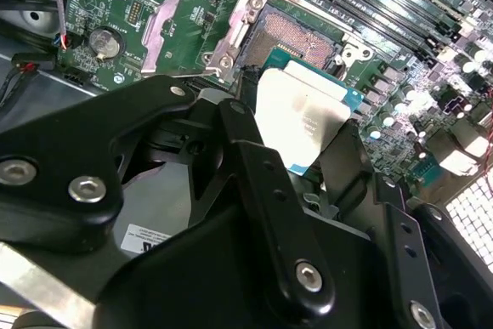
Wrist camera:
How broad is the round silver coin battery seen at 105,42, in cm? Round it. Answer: 2 cm
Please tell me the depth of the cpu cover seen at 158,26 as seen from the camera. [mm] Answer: 223 mm
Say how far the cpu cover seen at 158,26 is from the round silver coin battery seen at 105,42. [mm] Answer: 38 mm
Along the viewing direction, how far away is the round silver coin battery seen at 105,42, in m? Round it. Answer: 0.23 m
